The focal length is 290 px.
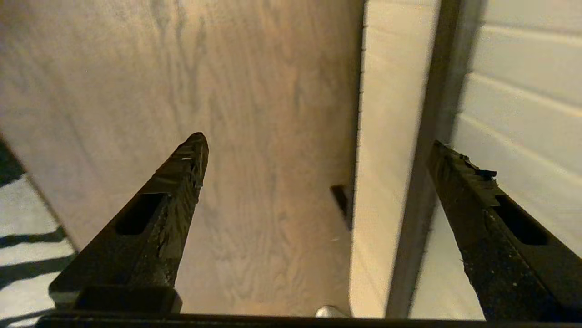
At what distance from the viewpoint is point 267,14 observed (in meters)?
0.359

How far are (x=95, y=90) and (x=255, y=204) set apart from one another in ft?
0.922

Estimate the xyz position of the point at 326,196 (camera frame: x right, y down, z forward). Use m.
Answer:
(0.063, 0.058, 0.520)

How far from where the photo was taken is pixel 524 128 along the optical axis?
0.390 feet

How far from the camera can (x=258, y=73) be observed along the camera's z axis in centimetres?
39.2

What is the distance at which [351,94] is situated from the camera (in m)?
0.432

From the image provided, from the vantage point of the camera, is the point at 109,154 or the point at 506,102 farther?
the point at 109,154

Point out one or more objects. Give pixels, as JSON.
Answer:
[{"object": "handle strip", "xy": [436, 114]}]

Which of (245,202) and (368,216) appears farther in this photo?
(245,202)

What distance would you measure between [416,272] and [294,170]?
0.933 feet

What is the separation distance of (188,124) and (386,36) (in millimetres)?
286

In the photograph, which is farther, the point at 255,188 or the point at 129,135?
the point at 255,188

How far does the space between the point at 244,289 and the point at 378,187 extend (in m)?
0.431

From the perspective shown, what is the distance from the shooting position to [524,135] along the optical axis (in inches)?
4.72

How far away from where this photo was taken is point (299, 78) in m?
0.406

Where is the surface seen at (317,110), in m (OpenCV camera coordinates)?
(0.039, -0.079, 0.435)

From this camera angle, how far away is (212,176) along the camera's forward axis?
45.7cm

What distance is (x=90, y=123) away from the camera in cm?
38.4
